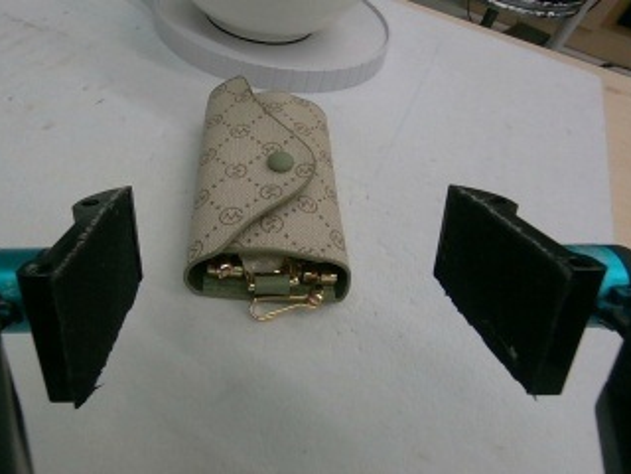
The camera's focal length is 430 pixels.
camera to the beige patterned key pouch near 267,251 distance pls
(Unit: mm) About 148 mm.
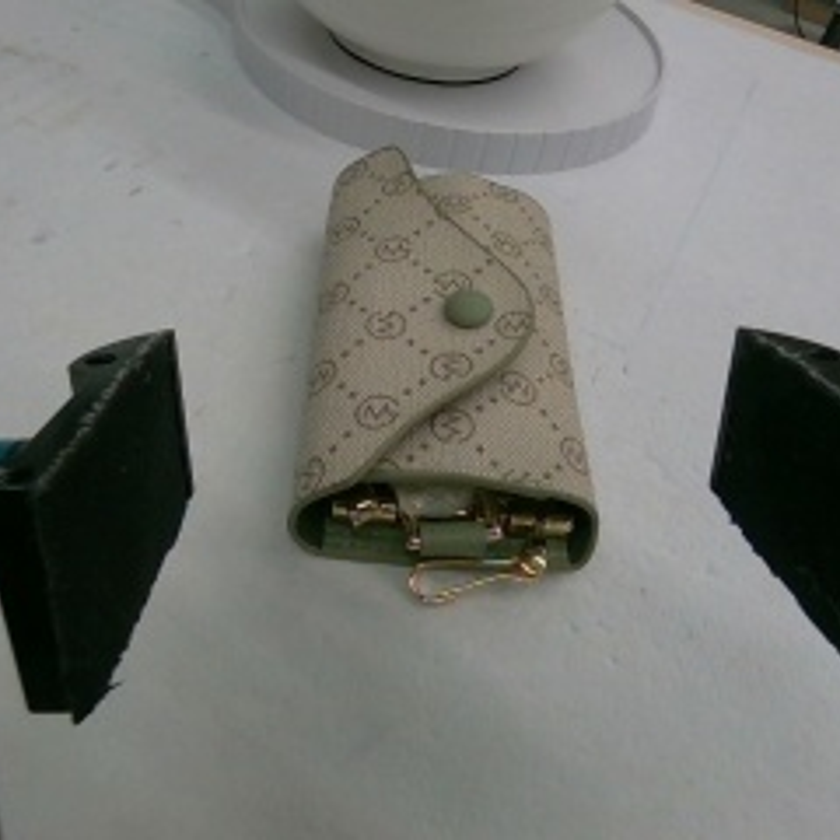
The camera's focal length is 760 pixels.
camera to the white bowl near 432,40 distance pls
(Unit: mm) About 233 mm.
